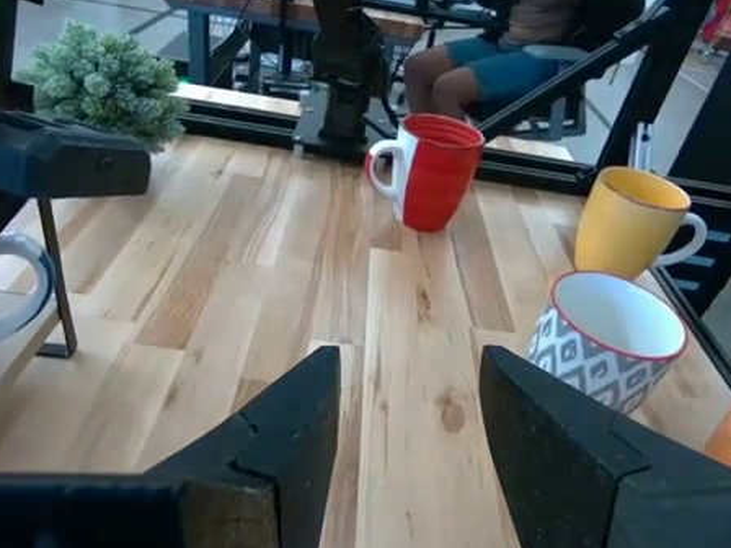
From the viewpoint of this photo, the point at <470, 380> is 40.6 centimetres away.
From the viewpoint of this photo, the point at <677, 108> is 313.0 centimetres away.
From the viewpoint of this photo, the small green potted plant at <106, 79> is 47.9 centimetres away.
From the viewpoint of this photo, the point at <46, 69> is 48.1 centimetres away.
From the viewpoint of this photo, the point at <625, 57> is 62.2 centimetres away.
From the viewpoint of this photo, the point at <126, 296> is 42.4 centimetres away.
